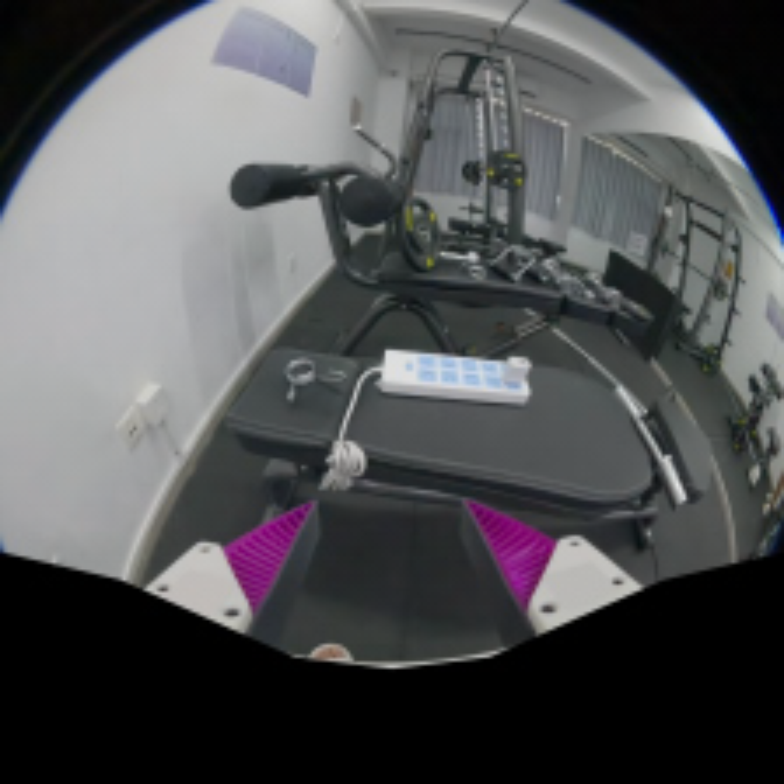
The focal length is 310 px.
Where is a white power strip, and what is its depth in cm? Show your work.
Location: (449, 372)
Endpoints: (382, 373), (526, 382)
Apparent span = sqrt((526 - 382)**2 + (382 - 373)**2) = 144 px
Real span ~ 28.7 cm
Depth = focal length * real span / apparent span = 310 * 28.7 / 144 = 61.8 cm
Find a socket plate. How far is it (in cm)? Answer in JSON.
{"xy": [141, 421], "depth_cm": 63.6}
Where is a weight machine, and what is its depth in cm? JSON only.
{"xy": [509, 169], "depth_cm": 160.3}
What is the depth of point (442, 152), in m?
3.34
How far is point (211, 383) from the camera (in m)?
1.04
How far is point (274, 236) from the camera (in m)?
1.35
